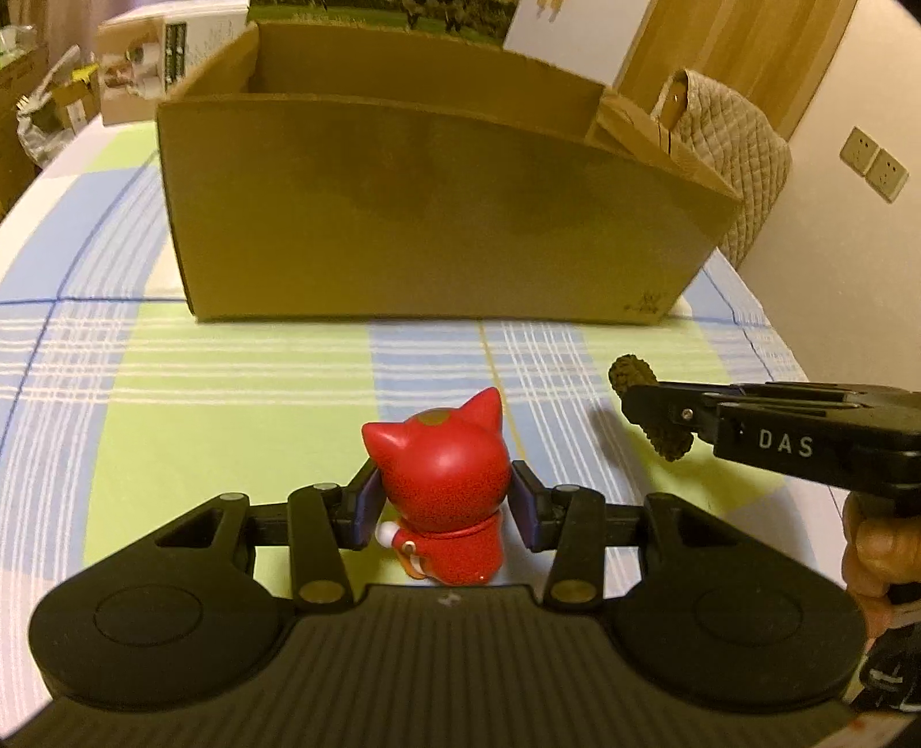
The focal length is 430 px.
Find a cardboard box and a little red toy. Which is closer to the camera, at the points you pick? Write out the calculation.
Cardboard box: at (343, 170), depth ≈ 16.5 cm
Little red toy: at (446, 471), depth ≈ 12.6 cm
Depths: 12.6 < 16.5
Closer: little red toy
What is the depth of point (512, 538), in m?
0.185
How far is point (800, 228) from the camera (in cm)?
68.5
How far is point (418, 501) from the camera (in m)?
0.128
